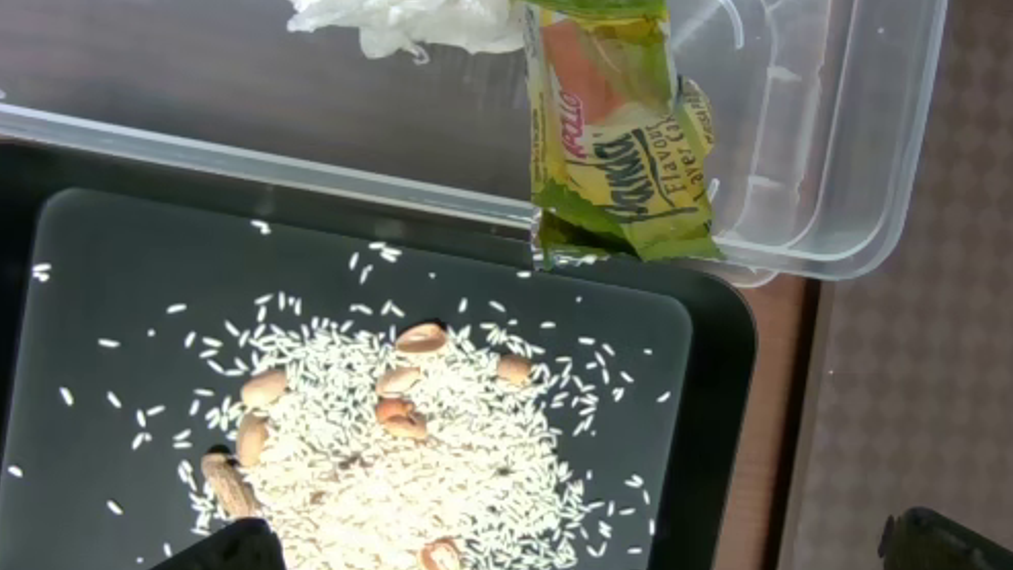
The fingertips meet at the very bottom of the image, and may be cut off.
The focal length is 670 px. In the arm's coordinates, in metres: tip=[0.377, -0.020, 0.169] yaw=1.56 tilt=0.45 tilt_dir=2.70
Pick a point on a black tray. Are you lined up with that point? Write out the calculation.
Black tray: pixel (9, 335)
Where the gripper would land: (487, 378)
Offset right in the picture ≈ -0.168 m
Offset up in the picture ≈ 0.017 m
Picture right, in the arm's axes = (cos(yaw), sin(yaw)) = (cos(1.56), sin(1.56)) = (0.011, 1.000)
Picture up, in the arm's axes = (-sin(yaw), cos(yaw)) = (-1.000, 0.011)
Move = offset right × picture right + offset up × picture up = -0.168 × (0.011, 1.000) + 0.017 × (-1.000, 0.011) = (-0.019, -0.168) m
Goal = tip + move = (0.377, -0.020) + (-0.019, -0.168) = (0.358, -0.188) m
Length of the move = √((-0.019)² + (-0.168)²) = 0.169 m
Lined up (within 0.02 m)? 0.169 ≥ 0.02, so no
